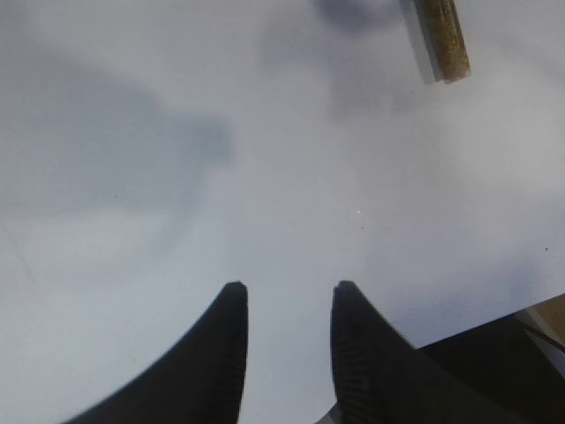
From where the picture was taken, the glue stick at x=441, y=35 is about 0.22 m away.
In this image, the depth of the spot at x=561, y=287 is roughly 0.27 m.
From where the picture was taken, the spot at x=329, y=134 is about 0.23 m away.
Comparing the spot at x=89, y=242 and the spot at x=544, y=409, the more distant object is the spot at x=544, y=409.
